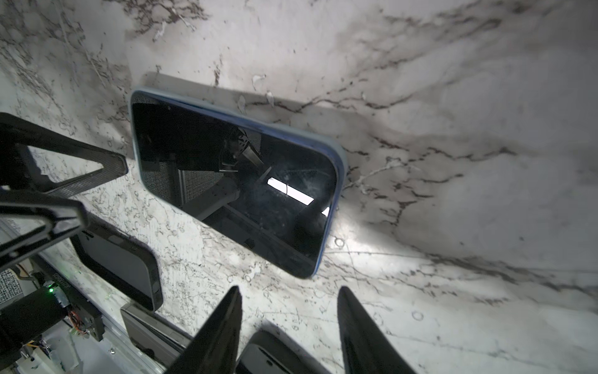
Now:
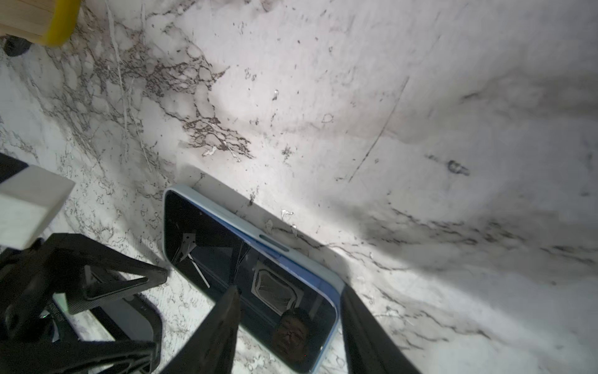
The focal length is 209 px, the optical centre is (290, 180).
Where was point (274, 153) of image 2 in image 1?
[232, 0]
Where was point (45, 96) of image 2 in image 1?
out of view
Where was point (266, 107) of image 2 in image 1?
out of view
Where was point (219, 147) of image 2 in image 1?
[168, 20]
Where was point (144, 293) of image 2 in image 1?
[132, 232]
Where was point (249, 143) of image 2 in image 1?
[201, 0]
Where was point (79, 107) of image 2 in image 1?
[14, 35]
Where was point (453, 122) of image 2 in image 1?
out of view
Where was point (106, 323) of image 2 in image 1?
[105, 276]
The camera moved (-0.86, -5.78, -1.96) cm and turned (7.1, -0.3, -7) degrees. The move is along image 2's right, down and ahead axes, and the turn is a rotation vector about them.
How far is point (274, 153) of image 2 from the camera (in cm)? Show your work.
In image 1: (232, 0)
Lens distortion: small, but non-square pixels can throw off triangulation
Depth by eye ≈ 13.3 cm
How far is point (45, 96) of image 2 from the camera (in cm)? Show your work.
In image 1: out of view, so can't triangulate
Depth by eye ≈ 27.3 cm
